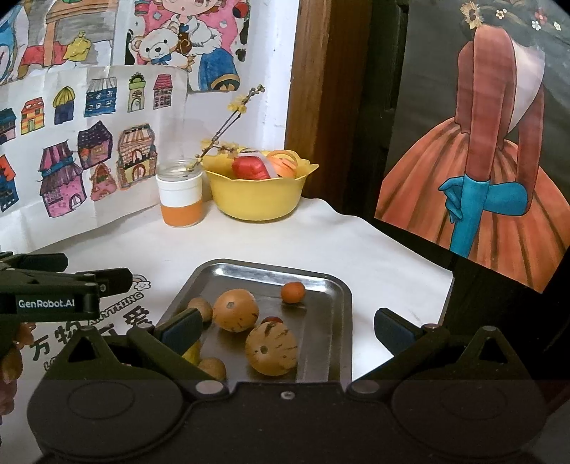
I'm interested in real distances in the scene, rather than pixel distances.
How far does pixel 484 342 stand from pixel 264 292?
0.965 ft

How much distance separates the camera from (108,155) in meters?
0.336

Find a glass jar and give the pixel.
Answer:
(182, 200)

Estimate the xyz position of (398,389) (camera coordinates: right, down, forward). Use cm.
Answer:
(2.6, 3.3, 5.2)

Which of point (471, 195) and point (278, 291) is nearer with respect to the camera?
point (278, 291)

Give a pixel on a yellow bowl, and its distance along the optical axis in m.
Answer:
(257, 200), 0.439 m

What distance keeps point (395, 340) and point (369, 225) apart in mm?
446

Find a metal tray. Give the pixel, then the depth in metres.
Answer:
(271, 268), 0.362 metres

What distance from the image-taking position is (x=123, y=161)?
1.202 feet

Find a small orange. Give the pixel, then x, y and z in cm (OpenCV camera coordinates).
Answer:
(293, 292), at (0.7, 5.4, 31.6)

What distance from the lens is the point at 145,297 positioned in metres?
0.307

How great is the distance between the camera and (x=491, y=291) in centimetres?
61.4

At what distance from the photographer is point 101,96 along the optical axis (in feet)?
0.925

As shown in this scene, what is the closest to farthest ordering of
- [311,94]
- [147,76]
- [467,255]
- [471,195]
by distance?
[147,76], [311,94], [471,195], [467,255]

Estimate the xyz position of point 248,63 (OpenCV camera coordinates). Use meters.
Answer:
(-0.086, -0.396, 0.474)

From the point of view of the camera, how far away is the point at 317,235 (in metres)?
0.478

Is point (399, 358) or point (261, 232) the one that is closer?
point (399, 358)

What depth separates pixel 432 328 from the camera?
0.273 feet

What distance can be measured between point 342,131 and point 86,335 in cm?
66.8

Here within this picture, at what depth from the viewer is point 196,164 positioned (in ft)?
1.364

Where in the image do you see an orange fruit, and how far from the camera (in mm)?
[283, 164], 503 mm

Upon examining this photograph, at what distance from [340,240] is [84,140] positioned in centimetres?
46.1
